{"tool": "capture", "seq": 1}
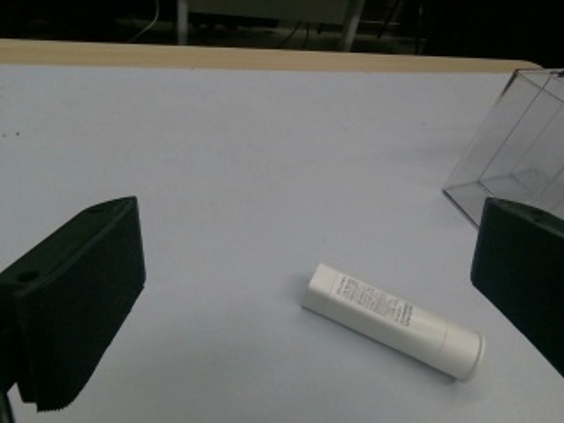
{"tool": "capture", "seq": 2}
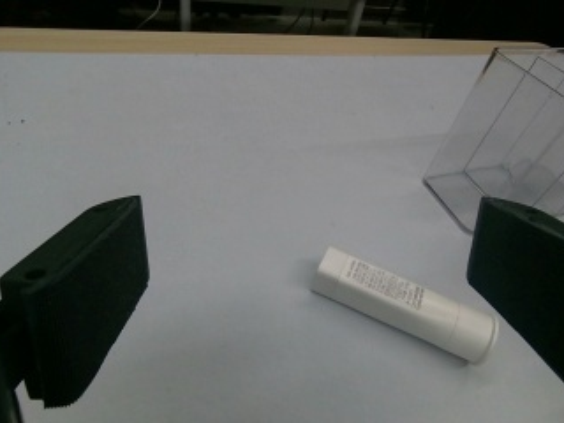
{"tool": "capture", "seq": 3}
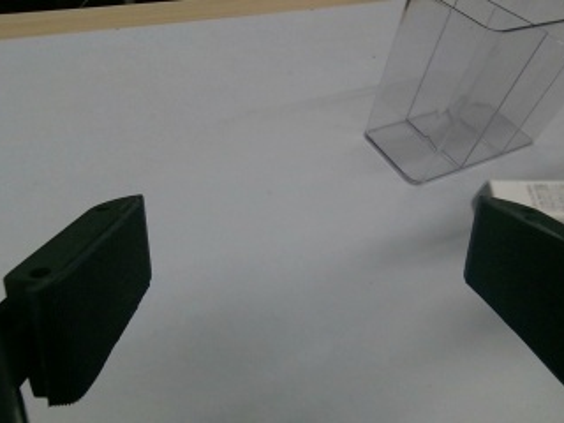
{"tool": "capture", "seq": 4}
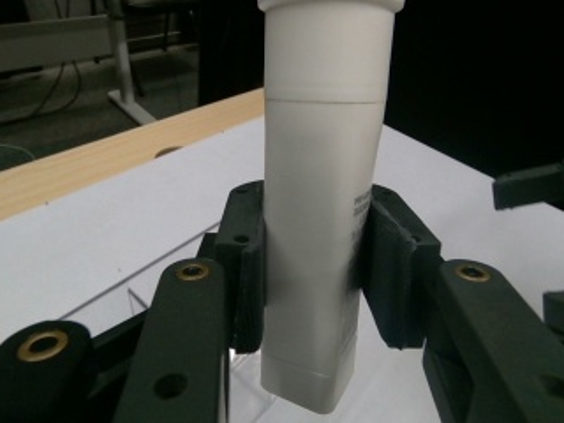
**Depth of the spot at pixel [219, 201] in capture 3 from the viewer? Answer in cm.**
22.7

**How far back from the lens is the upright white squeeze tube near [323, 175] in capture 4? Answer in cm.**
8.5

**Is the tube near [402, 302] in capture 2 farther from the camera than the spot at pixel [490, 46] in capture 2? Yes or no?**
no

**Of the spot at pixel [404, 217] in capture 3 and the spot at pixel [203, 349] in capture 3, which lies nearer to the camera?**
spot at pixel [203, 349] in capture 3

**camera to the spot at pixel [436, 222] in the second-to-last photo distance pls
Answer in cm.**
23.3

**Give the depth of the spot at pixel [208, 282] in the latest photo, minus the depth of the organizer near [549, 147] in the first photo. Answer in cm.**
-16.6

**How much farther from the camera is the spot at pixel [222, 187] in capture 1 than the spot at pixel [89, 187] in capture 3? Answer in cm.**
4.5

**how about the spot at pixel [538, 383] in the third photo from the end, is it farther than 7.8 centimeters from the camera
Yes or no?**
yes

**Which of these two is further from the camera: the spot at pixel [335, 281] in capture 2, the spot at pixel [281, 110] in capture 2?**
spot at pixel [281, 110] in capture 2

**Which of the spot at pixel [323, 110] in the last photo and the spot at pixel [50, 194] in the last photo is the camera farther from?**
spot at pixel [50, 194] in the last photo

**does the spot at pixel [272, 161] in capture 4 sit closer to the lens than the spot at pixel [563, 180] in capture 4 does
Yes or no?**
yes

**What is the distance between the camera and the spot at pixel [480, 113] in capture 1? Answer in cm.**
42.4

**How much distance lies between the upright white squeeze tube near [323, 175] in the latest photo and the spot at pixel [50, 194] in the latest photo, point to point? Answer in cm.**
37.1

